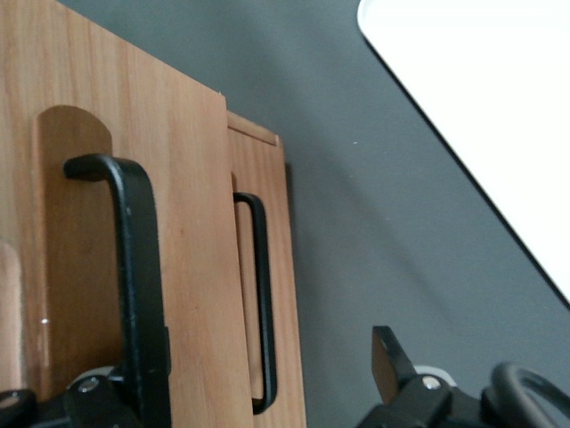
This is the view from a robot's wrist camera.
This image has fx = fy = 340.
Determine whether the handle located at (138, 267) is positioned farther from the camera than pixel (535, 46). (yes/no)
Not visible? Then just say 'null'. No.
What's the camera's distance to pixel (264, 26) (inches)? 16.1
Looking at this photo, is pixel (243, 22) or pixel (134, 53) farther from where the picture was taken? pixel (243, 22)
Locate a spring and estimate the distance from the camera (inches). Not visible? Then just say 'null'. null
